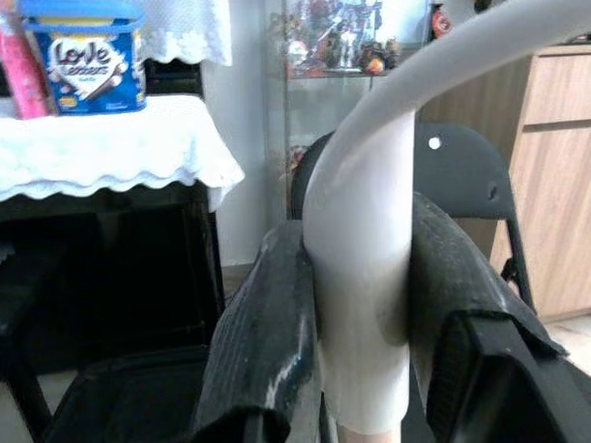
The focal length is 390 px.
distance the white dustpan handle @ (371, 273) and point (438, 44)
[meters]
Around 0.039 m.
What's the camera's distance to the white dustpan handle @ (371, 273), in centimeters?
Close to 7.0 cm.
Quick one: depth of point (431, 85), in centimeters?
About 5.9 cm from the camera.
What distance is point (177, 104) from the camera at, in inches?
Maybe 28.1 in.
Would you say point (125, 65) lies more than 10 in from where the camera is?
Yes
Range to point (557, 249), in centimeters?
It's roughly 108.1 cm from the lens.
